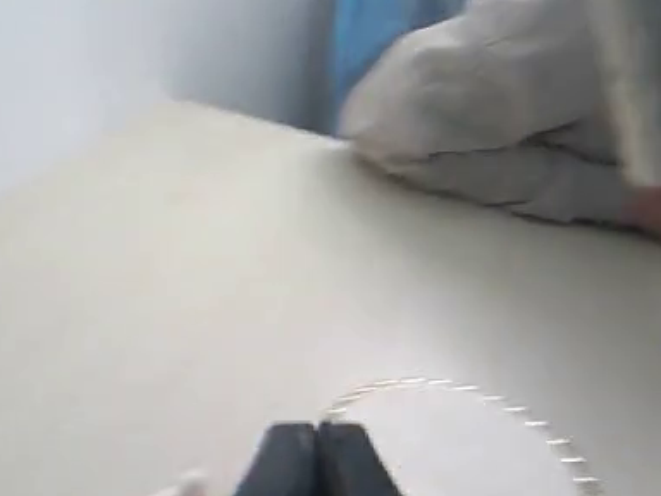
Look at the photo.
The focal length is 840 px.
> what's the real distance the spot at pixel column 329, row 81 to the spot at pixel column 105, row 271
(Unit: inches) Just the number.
36.3
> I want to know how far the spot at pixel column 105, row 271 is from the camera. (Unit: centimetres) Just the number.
64.1
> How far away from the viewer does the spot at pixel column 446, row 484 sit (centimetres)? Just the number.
34.8
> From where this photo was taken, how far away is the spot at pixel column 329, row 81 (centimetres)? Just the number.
149.2
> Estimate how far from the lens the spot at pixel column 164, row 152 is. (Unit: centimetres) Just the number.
84.8
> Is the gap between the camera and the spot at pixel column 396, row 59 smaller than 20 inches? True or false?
false
